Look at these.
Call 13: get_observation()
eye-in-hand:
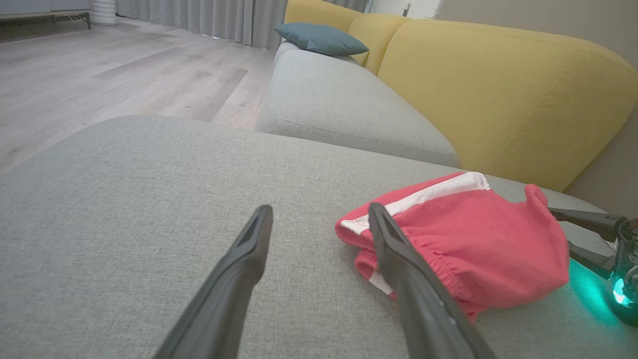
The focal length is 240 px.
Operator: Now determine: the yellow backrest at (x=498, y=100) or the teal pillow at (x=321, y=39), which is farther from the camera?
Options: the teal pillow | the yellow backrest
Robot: the teal pillow
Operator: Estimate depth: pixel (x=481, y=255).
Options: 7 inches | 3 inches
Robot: 7 inches
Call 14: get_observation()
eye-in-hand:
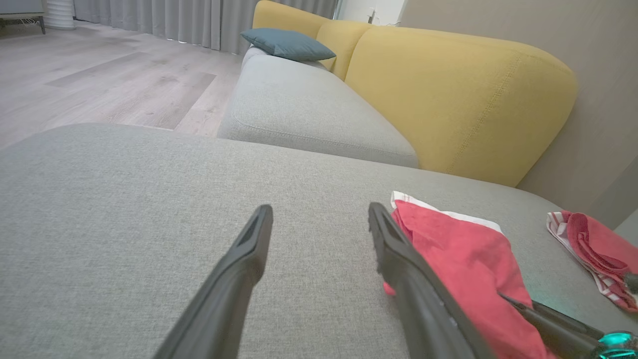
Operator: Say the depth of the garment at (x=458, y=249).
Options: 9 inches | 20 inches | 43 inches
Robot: 9 inches
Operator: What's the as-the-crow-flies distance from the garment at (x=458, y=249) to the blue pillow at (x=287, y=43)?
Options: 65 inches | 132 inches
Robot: 65 inches
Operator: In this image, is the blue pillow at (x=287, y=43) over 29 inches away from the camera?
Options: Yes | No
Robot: Yes
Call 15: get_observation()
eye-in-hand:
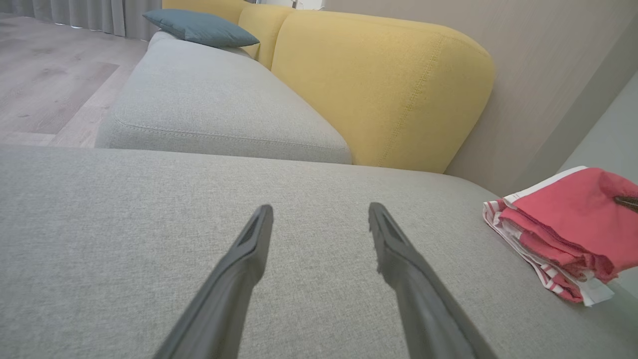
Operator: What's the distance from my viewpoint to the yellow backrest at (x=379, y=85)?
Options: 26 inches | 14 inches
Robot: 26 inches
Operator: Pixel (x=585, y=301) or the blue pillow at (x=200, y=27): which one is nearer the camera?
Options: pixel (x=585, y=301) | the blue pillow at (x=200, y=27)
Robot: pixel (x=585, y=301)
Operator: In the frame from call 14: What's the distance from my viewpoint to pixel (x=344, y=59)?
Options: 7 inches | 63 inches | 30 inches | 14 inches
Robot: 63 inches
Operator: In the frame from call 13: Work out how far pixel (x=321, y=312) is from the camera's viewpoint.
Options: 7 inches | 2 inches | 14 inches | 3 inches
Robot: 7 inches
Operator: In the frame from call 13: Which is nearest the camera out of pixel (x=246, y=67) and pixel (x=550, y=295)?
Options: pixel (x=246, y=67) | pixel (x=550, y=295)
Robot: pixel (x=550, y=295)
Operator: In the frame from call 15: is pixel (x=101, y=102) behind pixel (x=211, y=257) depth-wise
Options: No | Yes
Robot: Yes
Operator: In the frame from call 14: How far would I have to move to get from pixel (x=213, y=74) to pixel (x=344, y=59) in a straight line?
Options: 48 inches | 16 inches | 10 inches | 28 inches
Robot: 48 inches
